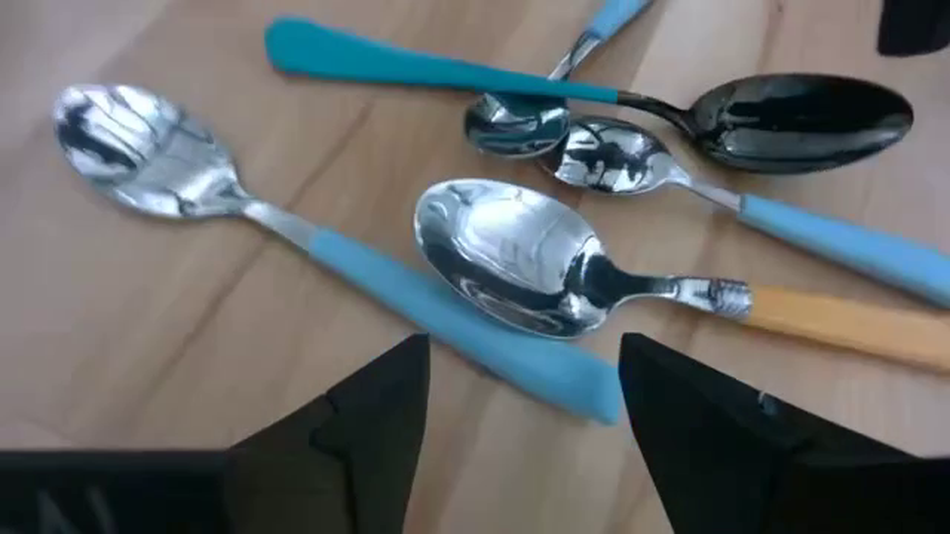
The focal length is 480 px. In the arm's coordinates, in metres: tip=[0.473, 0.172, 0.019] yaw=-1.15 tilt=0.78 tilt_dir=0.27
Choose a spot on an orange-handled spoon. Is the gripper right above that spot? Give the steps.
Orange-handled spoon: at (564, 279)
Going straight down, the gripper lands at: (515, 361)
Offset right in the picture ~ 0.010 m
Offset up in the picture ~ 0.017 m
Picture right, in the arm's axes = (cos(yaw), sin(yaw)) = (cos(-1.15), sin(-1.15)) = (0.408, -0.913)
Picture up, in the arm's axes = (-sin(yaw), cos(yaw)) = (0.913, 0.408)
Move = offset right * picture right + offset up * picture up = 0.010 * (0.408, -0.913) + 0.017 * (0.913, 0.408) = (0.020, -0.002) m
New position = tip + move = (0.473, 0.172) + (0.020, -0.002) = (0.493, 0.170) m
Length of the move = sqrt(0.020**2 + (-0.002)**2) = 0.02010 m
Lined up (within 0.02 m)? 0.02010 >= 0.02, so no
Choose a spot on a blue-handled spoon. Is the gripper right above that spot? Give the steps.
Blue-handled spoon: at (297, 236)
Going straight down, the gripper lands at: (515, 361)
Offset right in the picture ~ -0.057 m
Offset up in the picture ~ 0.030 m
Picture right, in the arm's axes = (cos(yaw), sin(yaw)) = (cos(-1.15), sin(-1.15)) = (0.408, -0.913)
Picture up, in the arm's axes = (-sin(yaw), cos(yaw)) = (0.913, 0.408)
Move = offset right * picture right + offset up * picture up = -0.057 * (0.408, -0.913) + 0.030 * (0.913, 0.408) = (0.004, 0.064) m
New position = tip + move = (0.473, 0.172) + (0.004, 0.064) = (0.477, 0.236) m
Length of the move = sqrt(0.004**2 + 0.064**2) = 0.064 m
Lined up (within 0.02 m)? 0.064 >= 0.02, so no
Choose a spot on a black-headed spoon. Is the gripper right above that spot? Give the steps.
Black-headed spoon: at (803, 114)
Going straight down, the gripper lands at: (515, 361)
Offset right in the picture ~ 0.088 m
Offset up in the picture ~ 0.075 m
Picture right, in the arm's axes = (cos(yaw), sin(yaw)) = (cos(-1.15), sin(-1.15)) = (0.408, -0.913)
Picture up, in the arm's axes = (-sin(yaw), cos(yaw)) = (0.913, 0.408)
Move = offset right * picture right + offset up * picture up = 0.088 * (0.408, -0.913) + 0.075 * (0.913, 0.408) = (0.104, -0.050) m
New position = tip + move = (0.473, 0.172) + (0.104, -0.050) = (0.577, 0.122) m
Length of the move = sqrt(0.104**2 + (-0.050)**2) = 0.115 m
Lined up (within 0.02 m)? 0.115 >= 0.02, so no
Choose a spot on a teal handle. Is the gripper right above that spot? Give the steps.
Teal handle: at (431, 67)
Going straight down, the gripper lands at: (515, 361)
Offset right in the picture ~ -0.024 m
Offset up in the picture ~ 0.090 m
Picture right, in the arm's axes = (cos(yaw), sin(yaw)) = (cos(-1.15), sin(-1.15)) = (0.408, -0.913)
Picture up, in the arm's axes = (-sin(yaw), cos(yaw)) = (0.913, 0.408)
Move = offset right * picture right + offset up * picture up = -0.024 * (0.408, -0.913) + 0.090 * (0.913, 0.408) = (0.072, 0.059) m
New position = tip + move = (0.473, 0.172) + (0.072, 0.059) = (0.545, 0.231) m
Length of the move = sqrt(0.072**2 + 0.059**2) = 0.093 m
Lined up (within 0.02 m)? 0.093 >= 0.02, so no
